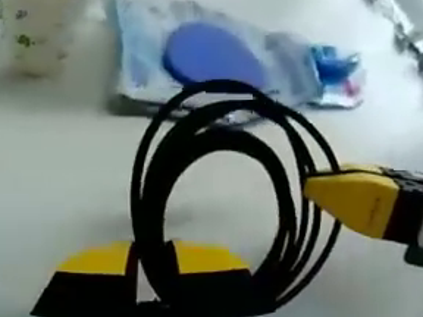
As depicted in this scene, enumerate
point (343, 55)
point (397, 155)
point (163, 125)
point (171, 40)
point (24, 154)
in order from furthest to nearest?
1. point (343, 55)
2. point (397, 155)
3. point (171, 40)
4. point (163, 125)
5. point (24, 154)

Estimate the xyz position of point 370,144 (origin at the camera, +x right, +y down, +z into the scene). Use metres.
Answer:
(0.220, -0.010, 0.388)

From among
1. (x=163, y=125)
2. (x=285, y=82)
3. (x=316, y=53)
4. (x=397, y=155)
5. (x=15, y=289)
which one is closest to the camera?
(x=15, y=289)

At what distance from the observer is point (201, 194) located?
21.8 centimetres

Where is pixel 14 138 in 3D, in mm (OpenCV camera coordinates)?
(-118, -9, 161)

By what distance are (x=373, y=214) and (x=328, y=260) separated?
14.4 centimetres

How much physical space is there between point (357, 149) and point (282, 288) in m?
0.266

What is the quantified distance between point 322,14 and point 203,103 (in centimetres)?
42.1

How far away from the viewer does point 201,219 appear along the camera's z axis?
21.0cm

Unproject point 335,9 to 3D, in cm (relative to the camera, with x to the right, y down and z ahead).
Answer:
(29.0, -30.7, 59.4)

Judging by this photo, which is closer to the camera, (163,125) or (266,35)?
(163,125)

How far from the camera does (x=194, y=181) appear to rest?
0.718ft

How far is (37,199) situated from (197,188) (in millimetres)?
107

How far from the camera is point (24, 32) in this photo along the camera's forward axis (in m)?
0.145

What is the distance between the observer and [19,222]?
146mm

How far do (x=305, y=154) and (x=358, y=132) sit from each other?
265 millimetres

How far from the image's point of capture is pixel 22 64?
0.169 m

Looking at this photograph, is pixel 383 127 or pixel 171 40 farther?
pixel 383 127

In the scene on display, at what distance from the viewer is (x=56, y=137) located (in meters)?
0.177

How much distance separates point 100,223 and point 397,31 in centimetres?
117.3

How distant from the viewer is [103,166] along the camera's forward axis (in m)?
0.187

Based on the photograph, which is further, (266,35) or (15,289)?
(266,35)

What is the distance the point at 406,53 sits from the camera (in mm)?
833
